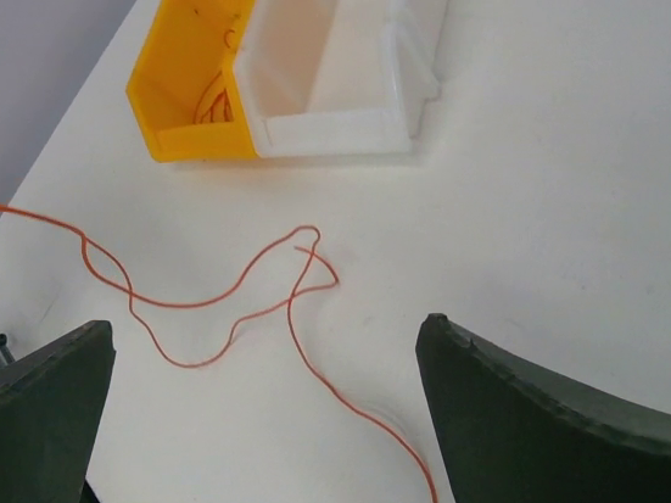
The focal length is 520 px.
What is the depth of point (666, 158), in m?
0.260
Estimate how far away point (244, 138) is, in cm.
38.9
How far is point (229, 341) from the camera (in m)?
0.383
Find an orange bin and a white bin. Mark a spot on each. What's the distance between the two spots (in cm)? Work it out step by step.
Orange bin: at (184, 95), depth: about 47.3 cm
White bin: at (339, 44), depth: about 42.1 cm
Offset in the image plane: about 13.5 cm
Depth offset = 47.3 - 42.1 = 5.2 cm
Total distance = sqrt(offset in the image plane^2 + depth offset^2) = sqrt(13.5^2 + 5.2^2) = 14.5 cm
